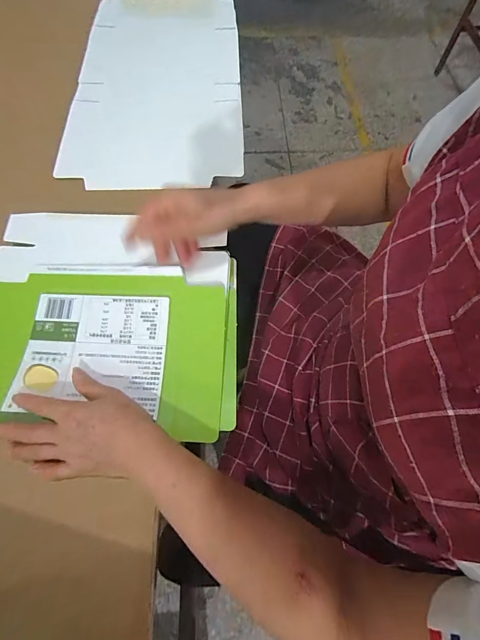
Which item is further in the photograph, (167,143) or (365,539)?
(167,143)

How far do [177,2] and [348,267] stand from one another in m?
0.701

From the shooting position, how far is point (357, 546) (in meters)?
0.338

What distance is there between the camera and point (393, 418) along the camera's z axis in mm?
178

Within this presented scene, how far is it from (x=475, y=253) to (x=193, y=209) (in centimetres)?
25.4

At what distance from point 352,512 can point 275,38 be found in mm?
2247

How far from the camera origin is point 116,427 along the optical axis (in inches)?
11.96

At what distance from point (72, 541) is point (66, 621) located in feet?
0.197

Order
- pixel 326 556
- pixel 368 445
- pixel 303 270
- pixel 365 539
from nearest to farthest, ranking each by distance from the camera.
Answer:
pixel 326 556 → pixel 368 445 → pixel 365 539 → pixel 303 270

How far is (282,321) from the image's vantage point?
465 mm

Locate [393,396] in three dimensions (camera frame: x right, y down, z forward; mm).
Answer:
(87, 42, 179)

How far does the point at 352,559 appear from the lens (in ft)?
0.824

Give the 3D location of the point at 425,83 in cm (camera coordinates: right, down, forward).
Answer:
(98.9, -126.5, 158.9)

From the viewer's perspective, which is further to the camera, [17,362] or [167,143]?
[167,143]

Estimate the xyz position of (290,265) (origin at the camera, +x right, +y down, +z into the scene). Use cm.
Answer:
(7.6, -8.5, 47.1)

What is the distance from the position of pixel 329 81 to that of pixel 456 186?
6.115ft

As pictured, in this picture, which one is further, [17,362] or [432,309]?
[17,362]

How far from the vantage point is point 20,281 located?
15.27 inches

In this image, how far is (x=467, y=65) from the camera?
1588 millimetres

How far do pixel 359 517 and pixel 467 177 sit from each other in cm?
33.5

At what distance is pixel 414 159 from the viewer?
0.296 m

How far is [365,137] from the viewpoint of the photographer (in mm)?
1462

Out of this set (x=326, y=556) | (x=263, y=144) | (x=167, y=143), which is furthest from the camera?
(x=263, y=144)
